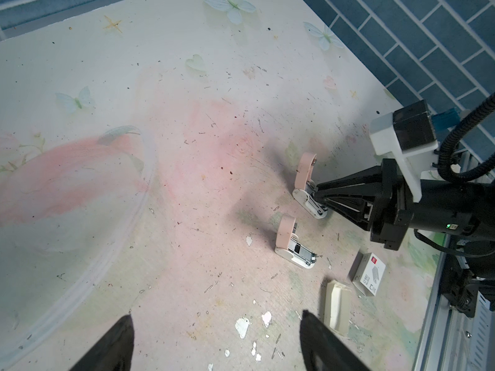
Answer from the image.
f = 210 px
From the viewpoint of this photo, the white box at (371, 269) is 32.4 cm away.
The white box at (371, 269) has a width of 3.9 cm.
In real life, the white box at (371, 269) is about 6.0 cm long.
